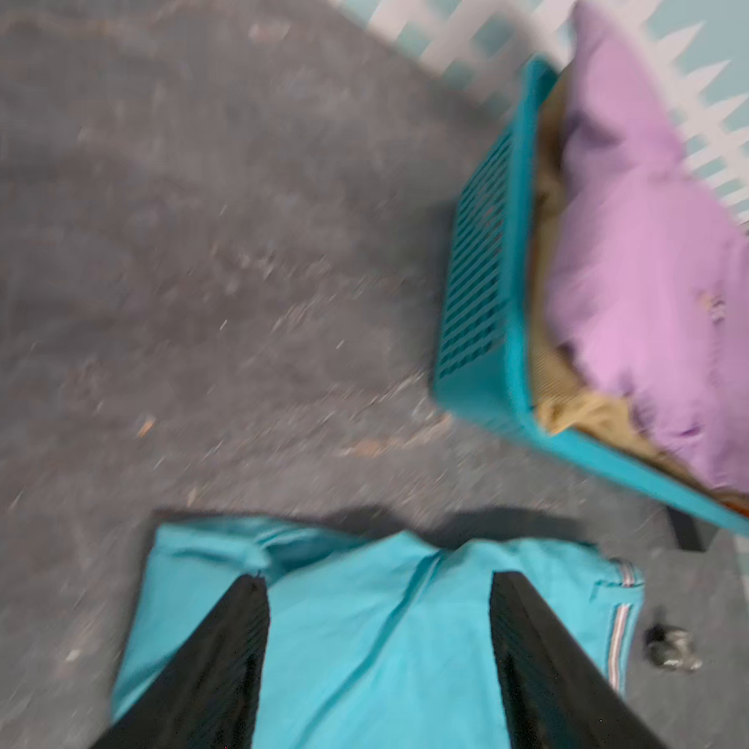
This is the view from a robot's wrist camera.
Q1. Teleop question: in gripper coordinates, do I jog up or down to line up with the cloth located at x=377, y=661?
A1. In the gripper frame, pointing straight at the cloth located at x=377, y=661 requires the gripper to move down.

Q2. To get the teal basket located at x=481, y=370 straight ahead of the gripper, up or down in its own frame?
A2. To aim directly at the teal basket located at x=481, y=370, the end effector must shift, in its own frame, down.

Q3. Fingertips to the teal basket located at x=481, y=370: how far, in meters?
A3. The fingertips are 0.173 meters from the teal basket located at x=481, y=370.

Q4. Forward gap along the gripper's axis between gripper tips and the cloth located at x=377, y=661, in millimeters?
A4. The cloth located at x=377, y=661 is 65 millimeters ahead.

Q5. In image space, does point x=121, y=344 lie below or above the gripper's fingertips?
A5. In the picture, point x=121, y=344 is above the gripper's fingertips.

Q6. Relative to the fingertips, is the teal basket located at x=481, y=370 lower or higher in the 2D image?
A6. In the 2D image, the teal basket located at x=481, y=370 appears higher than the fingertips.

